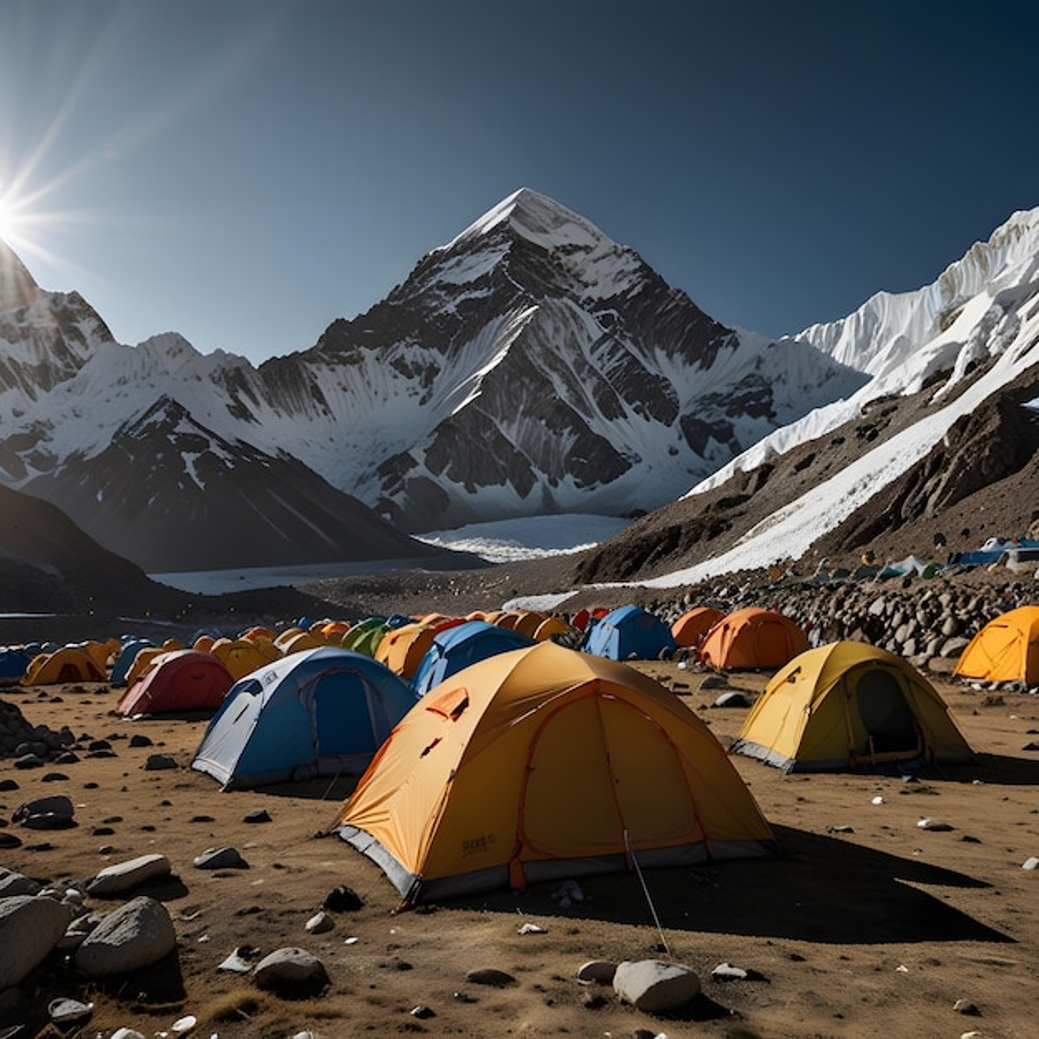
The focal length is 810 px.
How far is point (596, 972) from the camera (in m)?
5.504
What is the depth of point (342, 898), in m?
6.988
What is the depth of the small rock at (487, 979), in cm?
555.5
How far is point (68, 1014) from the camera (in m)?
5.035
